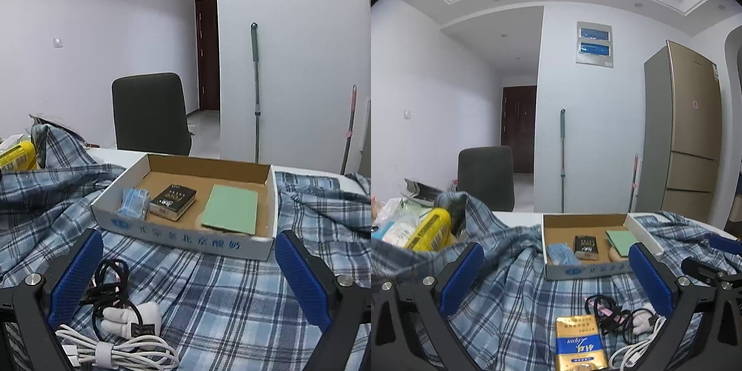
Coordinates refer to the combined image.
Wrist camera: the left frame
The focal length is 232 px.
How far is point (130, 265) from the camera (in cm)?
25.5
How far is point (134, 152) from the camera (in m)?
0.588
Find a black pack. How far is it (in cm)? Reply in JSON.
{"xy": [174, 200], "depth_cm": 33.8}
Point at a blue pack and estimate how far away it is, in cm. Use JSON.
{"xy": [135, 202], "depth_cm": 32.2}
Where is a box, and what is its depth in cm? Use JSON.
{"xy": [188, 236], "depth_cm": 26.1}
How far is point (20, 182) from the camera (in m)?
0.297
